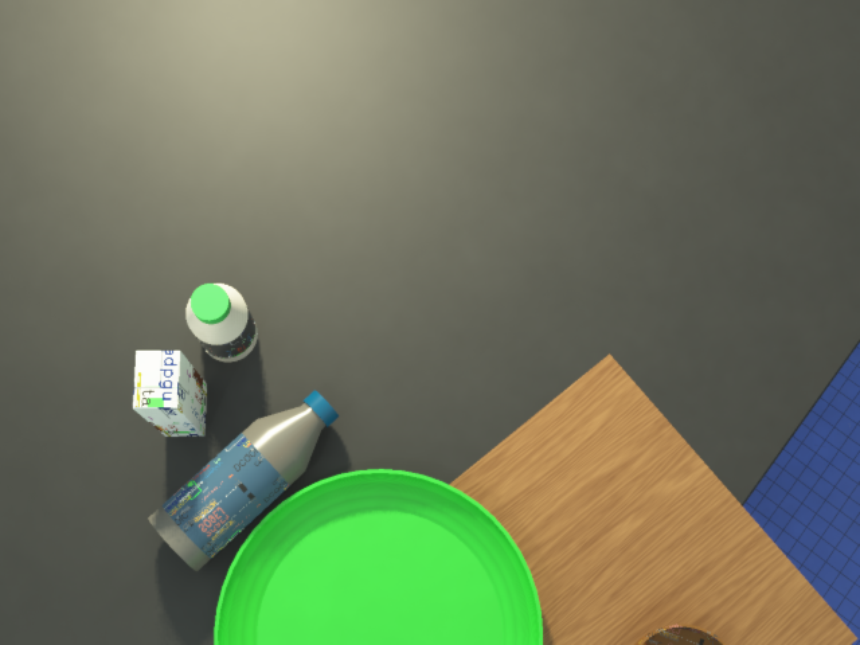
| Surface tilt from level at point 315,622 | 0° |
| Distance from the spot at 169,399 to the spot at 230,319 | 91 mm |
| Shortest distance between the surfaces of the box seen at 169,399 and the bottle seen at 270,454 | 27 mm |
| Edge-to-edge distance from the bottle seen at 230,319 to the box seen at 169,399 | 23 mm |
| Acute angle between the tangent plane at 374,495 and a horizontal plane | 35° |
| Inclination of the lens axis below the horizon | 75° |
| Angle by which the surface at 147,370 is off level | 0° |
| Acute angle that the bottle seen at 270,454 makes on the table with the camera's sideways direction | 44° |
